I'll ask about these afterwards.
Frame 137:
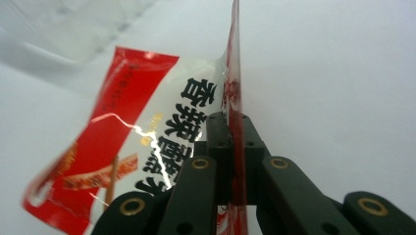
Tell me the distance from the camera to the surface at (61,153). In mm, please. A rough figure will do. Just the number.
177
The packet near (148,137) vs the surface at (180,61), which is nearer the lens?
packet near (148,137)
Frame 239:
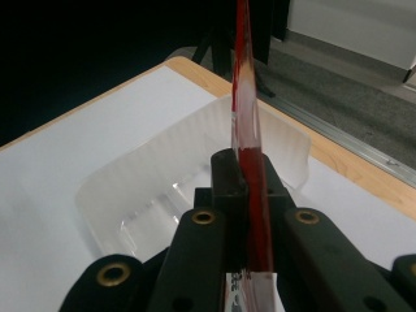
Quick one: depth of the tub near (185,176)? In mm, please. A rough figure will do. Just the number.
401
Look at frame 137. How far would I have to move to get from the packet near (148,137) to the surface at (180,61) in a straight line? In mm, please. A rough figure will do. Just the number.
94
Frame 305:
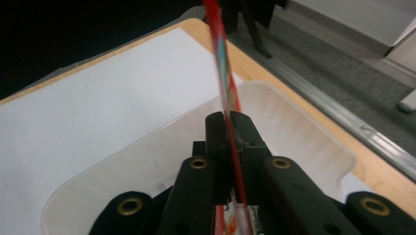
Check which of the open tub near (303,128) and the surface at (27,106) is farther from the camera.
surface at (27,106)
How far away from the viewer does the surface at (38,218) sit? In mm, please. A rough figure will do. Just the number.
247
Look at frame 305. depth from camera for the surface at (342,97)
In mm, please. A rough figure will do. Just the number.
1166
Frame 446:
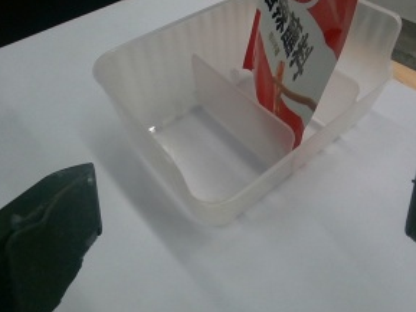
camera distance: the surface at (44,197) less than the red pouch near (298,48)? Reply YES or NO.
YES
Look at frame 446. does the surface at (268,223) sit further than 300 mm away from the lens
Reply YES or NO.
NO
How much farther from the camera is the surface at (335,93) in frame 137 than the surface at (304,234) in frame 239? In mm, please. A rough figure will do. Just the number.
121
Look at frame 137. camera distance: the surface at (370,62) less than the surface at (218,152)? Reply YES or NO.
NO
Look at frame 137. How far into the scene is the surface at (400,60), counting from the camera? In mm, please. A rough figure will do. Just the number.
201
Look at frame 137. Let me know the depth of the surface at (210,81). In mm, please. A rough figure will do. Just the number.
200
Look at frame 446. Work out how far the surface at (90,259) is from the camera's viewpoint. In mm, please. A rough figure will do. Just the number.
242
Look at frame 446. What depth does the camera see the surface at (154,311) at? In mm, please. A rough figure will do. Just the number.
217
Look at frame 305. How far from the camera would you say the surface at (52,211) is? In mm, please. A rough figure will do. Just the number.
169
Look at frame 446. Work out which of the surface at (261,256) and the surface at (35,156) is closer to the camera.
surface at (261,256)
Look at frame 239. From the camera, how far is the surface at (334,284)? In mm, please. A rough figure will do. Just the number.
50
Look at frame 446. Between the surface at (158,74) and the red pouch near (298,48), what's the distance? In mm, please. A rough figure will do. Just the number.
130
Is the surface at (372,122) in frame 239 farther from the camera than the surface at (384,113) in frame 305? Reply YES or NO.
YES
